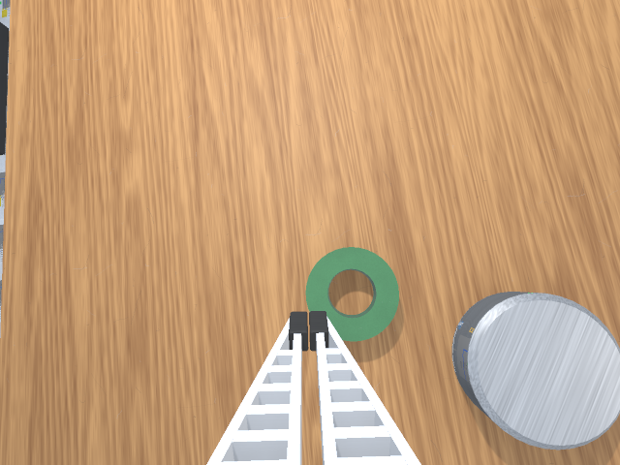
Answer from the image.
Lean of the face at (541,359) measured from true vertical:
90 deg
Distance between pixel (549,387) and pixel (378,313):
100 mm
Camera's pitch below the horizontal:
80 deg
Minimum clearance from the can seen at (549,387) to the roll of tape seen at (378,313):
43 mm
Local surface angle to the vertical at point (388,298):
90 deg
